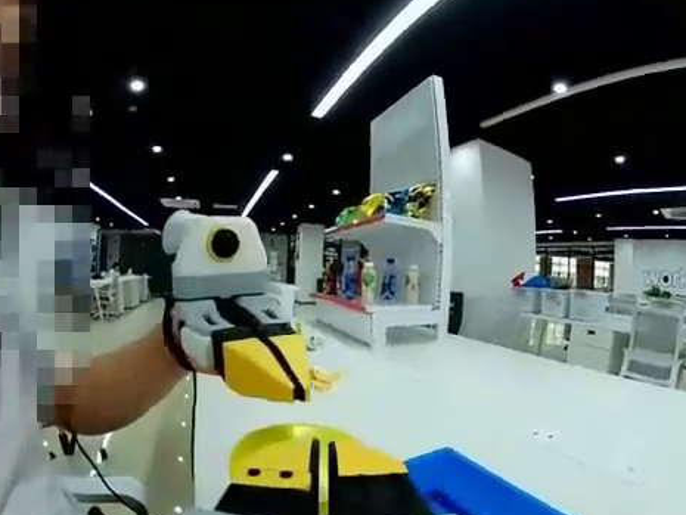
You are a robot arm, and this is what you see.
### Checking: how far is the surface at [127, 483] from the surface at [130, 481]? A rough figure will do.
1 centimeter

### Taking 200 centimeters as the threshold, is the surface at [430, 229] beyond it from the camera?
Nope

### Can you tell how far the surface at [191, 281] is from the camera? A rough figure will do.
21 centimeters

